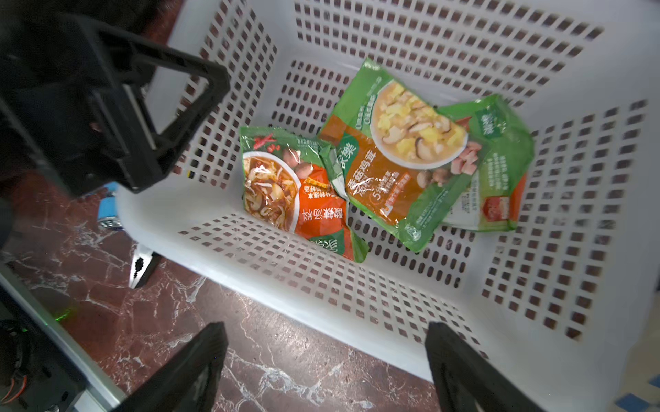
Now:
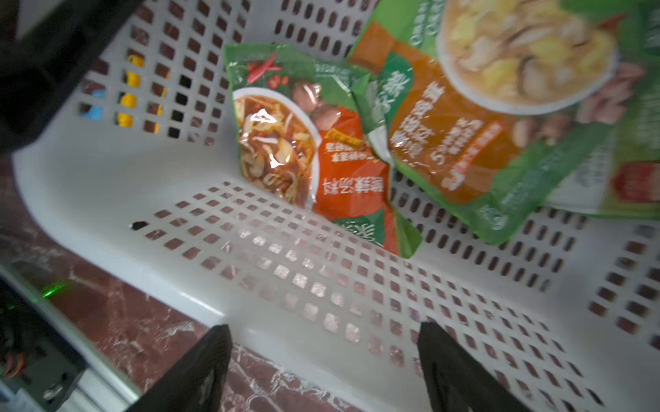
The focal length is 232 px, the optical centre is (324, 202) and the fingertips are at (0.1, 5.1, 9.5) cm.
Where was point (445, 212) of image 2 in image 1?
[386, 232]
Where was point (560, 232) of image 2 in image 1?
[460, 244]
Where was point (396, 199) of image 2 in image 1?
[353, 224]
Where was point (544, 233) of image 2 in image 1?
[450, 245]
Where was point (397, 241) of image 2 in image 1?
[353, 251]
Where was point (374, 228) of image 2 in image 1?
[336, 242]
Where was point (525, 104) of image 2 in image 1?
[421, 163]
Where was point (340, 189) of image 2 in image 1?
[314, 216]
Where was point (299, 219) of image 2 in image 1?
[286, 238]
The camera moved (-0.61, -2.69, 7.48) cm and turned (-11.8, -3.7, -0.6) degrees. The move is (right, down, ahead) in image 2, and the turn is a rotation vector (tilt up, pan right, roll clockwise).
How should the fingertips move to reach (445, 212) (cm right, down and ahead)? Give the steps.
In image 1: (386, 232)
Lens distortion: small
With the camera's turn undone = (386, 232) rotated by (11.8, 3.7, 0.6) degrees = (402, 185)
Parallax in x = 402 - 445 = -43 px
Pixels from centre = 402 - 324 = 78 px
Depth = (focal length * move right - pixels from centre * move ahead) / parallax = (232 * (-0.61) - 78 * 7.48) / (-43) = (-141.52 - 583.44) / (-43) = -724.96 / (-43) = 16.9 cm
Right of the camera ~ 8.9 cm
Down from the camera ~ 0.6 cm
Offset = (right, down, depth) - fingertips = (8.9, 0.6, 16.9) - (0.1, 5.1, 9.5) = (8.8, -4.5, 7.4) cm
Between the fingers? no
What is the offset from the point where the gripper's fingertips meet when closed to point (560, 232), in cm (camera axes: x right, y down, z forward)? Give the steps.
In image 1: (460, 244)
Lens distortion: small
With the camera's turn undone = (460, 244) rotated by (11.8, 3.7, 0.6) degrees = (478, 198)
Parallax in x = 478 - 560 = -82 px
Pixels from centre = 478 - 324 = 154 px
Depth = (focal length * move right - pixels from centre * move ahead) / parallax = (232 * (-0.61) - 154 * 7.48) / (-82) = (-141.52 - 1151.92) / (-82) = -1293.44 / (-82) = 15.8 cm
Right of the camera = (x - centre x) * depth / focal length = (560 - 324) * 15.8 / 232 = 16.1 cm
Down from the camera = (y - centre y) * depth / focal length = (232 - 202) * 15.8 / 232 = 2.0 cm
Offset = (right, down, depth) - fingertips = (16.1, 2.0, 15.8) - (0.1, 5.1, 9.5) = (16.0, -3.1, 6.3) cm
Between the fingers? no
